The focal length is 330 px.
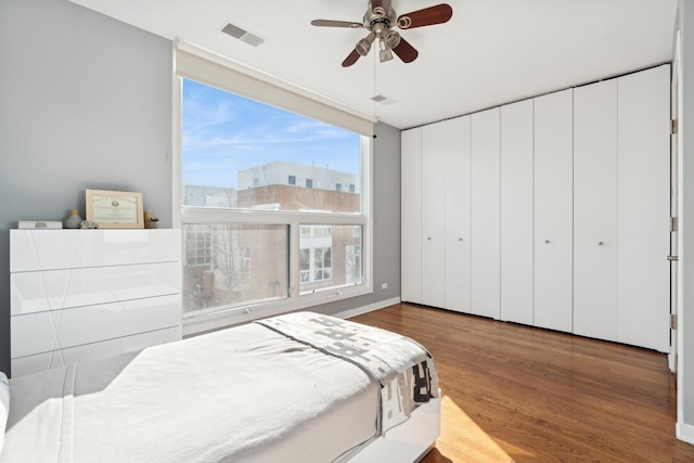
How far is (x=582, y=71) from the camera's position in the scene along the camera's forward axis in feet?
10.7

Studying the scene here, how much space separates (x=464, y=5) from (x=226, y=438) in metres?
2.82

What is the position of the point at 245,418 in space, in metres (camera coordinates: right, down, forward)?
(-0.34, 0.63, 1.12)

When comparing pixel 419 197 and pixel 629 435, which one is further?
pixel 419 197

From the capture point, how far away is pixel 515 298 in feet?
13.3

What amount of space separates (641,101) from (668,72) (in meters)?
0.28

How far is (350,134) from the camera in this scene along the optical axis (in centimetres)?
455

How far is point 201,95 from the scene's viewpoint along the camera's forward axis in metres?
3.08

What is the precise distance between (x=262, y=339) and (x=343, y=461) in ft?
2.55

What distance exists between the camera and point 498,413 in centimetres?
213

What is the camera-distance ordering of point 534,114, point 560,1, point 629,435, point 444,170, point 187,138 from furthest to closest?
point 444,170
point 534,114
point 187,138
point 560,1
point 629,435

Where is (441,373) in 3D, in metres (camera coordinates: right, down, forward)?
(0.77, 1.16, 2.71)

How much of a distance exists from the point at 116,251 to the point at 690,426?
11.8 feet

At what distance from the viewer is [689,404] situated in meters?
1.86

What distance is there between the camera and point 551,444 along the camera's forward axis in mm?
1839

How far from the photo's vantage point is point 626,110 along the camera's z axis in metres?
3.28

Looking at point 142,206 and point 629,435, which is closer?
point 629,435

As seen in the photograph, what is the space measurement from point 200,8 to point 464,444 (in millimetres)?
3298

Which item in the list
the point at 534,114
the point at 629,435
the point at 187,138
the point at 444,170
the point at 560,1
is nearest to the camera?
the point at 629,435

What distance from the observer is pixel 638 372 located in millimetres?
2727

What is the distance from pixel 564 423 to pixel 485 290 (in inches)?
92.8

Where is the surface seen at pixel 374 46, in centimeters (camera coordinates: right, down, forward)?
(23, -156, 280)

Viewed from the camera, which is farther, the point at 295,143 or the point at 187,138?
the point at 295,143
